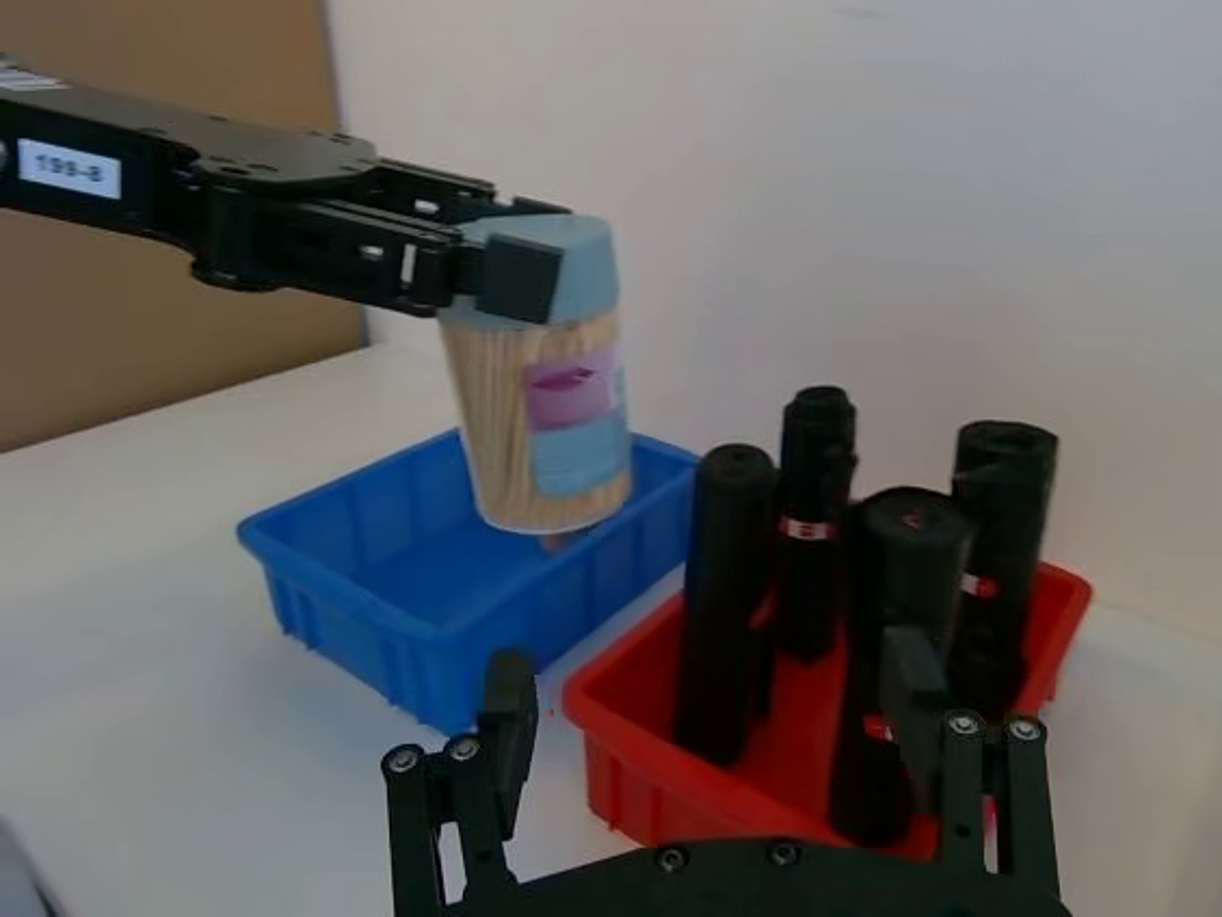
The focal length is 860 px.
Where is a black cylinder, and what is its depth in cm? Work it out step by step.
Pixel: (732, 500)
Edges: (685, 600), (758, 606)
Apparent size = sqrt((758 - 685)**2 + (606 - 600)**2) = 73 px
Physical size ~ 3.3 cm
Depth = focal length * physical size / apparent size = 860 * 3.3 / 73 = 38.9 cm
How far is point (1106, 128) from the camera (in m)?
0.472
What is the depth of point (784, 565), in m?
0.475
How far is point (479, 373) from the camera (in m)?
0.220
